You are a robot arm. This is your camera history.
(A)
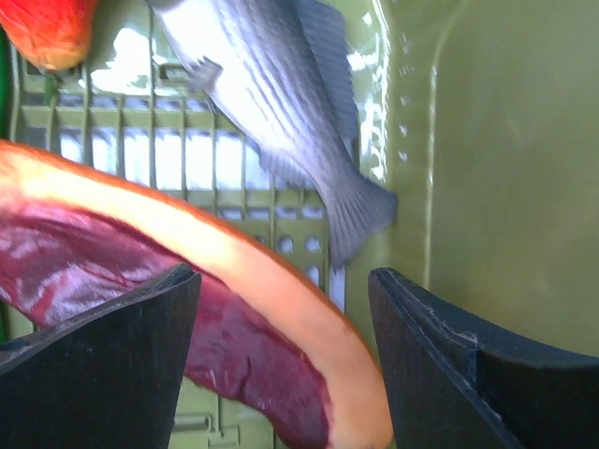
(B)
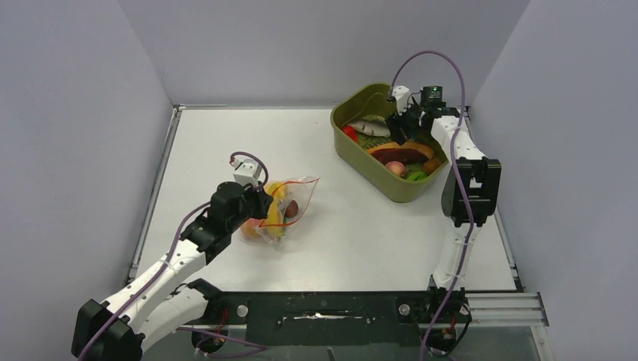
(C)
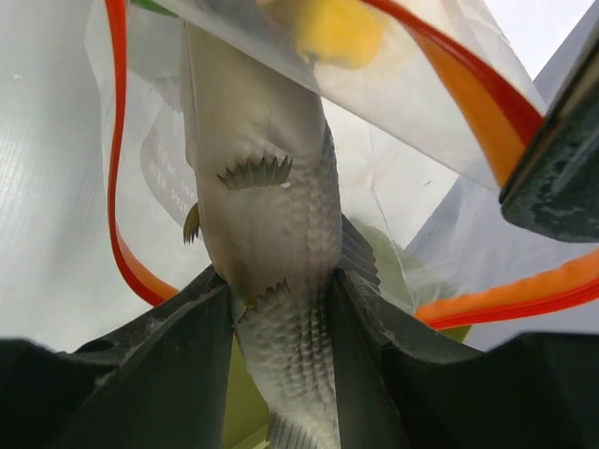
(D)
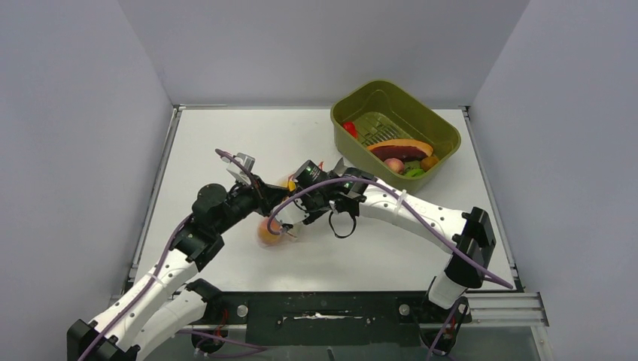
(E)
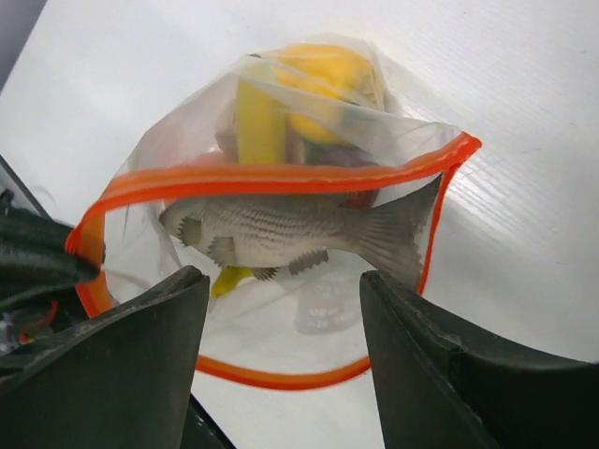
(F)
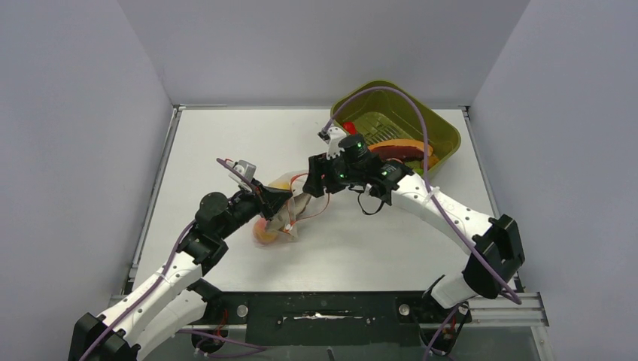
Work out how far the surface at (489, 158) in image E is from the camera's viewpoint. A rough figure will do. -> 30 cm.
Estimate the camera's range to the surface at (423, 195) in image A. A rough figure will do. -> 23 cm.
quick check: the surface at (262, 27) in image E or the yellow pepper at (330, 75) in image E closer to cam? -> The yellow pepper at (330, 75) in image E.
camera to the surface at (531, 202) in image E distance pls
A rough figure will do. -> 29 cm.
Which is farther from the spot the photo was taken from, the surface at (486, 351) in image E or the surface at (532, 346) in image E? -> The surface at (532, 346) in image E.
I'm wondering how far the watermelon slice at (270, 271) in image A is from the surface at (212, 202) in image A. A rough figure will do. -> 6 cm.
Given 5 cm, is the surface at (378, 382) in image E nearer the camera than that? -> No.
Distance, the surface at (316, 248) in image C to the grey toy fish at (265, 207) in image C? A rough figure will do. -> 2 cm.
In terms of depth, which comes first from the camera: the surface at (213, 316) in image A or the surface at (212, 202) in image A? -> The surface at (213, 316) in image A.
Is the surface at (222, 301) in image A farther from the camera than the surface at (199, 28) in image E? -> No.
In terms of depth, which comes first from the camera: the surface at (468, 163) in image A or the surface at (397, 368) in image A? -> The surface at (397, 368) in image A.
